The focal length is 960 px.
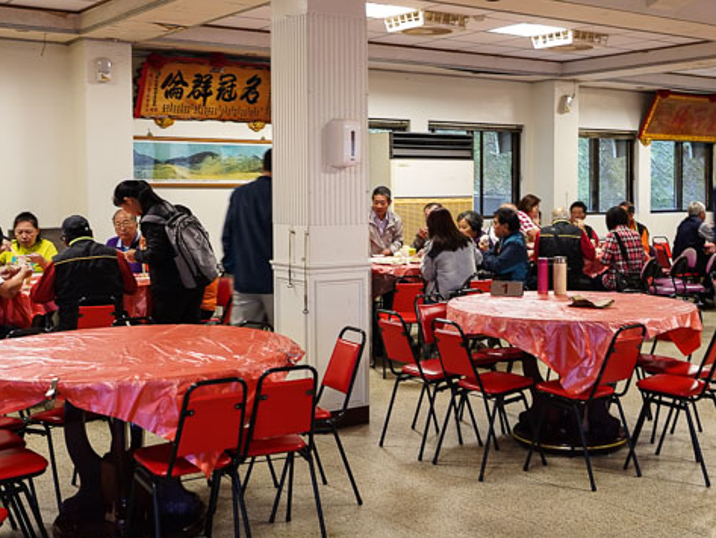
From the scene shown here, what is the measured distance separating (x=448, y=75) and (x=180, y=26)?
476 cm

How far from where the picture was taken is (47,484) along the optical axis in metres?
5.08

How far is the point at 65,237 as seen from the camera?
672cm

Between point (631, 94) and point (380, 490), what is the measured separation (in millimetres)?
10810

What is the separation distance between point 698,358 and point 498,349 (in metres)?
3.21

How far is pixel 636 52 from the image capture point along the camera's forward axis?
37.1ft

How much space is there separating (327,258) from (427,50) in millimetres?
5538

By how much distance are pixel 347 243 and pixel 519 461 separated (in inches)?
67.5

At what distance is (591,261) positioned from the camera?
9.40m

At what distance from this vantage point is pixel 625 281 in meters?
9.12

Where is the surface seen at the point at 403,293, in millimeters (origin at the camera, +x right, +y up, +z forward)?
(352, -180, 7277)

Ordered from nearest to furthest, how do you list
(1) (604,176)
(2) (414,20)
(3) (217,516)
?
1. (3) (217,516)
2. (2) (414,20)
3. (1) (604,176)

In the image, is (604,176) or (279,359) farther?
(604,176)

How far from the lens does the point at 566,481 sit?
4.93 m

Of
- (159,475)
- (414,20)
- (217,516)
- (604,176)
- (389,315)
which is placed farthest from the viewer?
(604,176)

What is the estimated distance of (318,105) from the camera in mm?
5808

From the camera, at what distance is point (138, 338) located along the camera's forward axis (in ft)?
14.6

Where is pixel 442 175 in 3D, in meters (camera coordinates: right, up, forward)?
(1.12, 1.23, 12.43)

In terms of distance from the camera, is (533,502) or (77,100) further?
(77,100)

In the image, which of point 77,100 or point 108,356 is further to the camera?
point 77,100

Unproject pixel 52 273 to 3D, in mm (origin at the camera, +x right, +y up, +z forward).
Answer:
(-1860, -23, 5918)

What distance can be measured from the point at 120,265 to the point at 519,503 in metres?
3.20

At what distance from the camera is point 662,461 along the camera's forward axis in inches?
207
